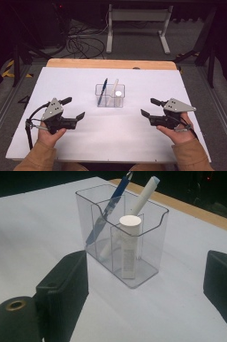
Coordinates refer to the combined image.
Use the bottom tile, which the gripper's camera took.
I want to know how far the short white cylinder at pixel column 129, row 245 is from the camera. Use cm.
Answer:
22.5 cm.
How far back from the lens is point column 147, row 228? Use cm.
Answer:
27.3 cm.
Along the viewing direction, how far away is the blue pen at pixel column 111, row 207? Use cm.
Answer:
28.8 cm.
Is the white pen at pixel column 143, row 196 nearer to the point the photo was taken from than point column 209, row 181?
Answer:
Yes.
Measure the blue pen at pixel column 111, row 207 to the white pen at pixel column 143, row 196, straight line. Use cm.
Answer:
6.1 cm.
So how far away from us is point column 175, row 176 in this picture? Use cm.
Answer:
156.5 cm.
